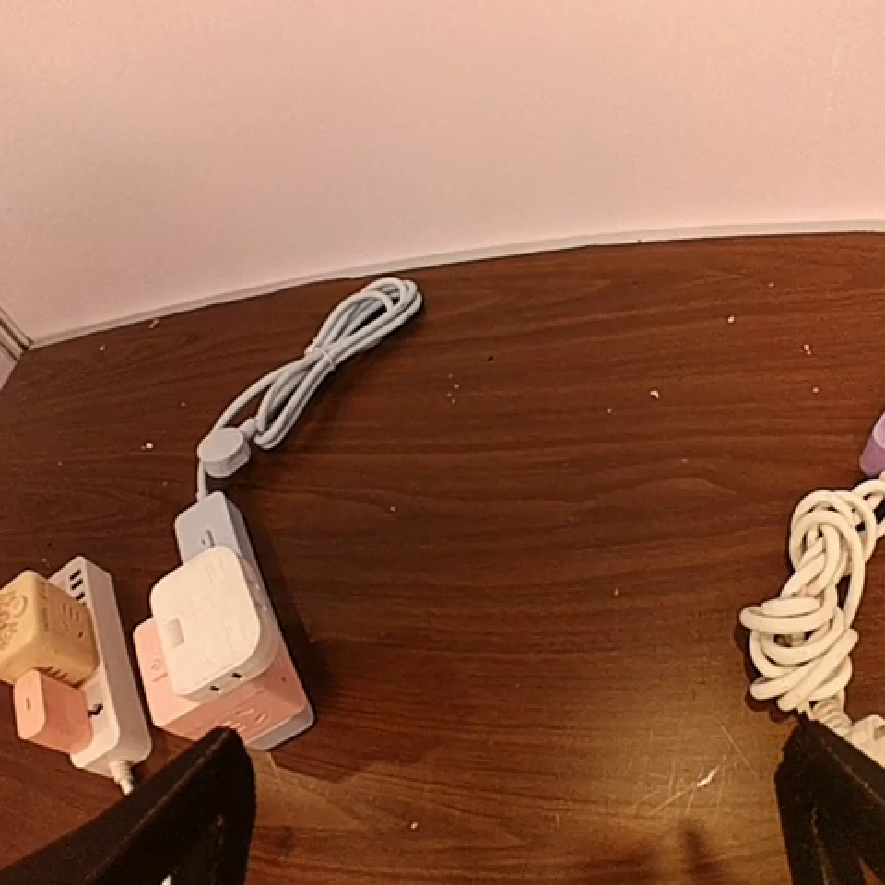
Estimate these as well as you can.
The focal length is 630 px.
(1) Scanning the photo from right to left, which object comes up first: the white adapter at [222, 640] or the beige cube at [37, 627]?
Solution: The white adapter
(2) When listing objects in order starting from the image's right edge, does the beige cube at [37, 627] come after or before the gripper?
Solution: After
(3) Suppose the white adapter is slid to the left in the camera's view while the gripper stays still. Relative to the gripper, is the white adapter moving away from it or toward it?
Solution: Away from it
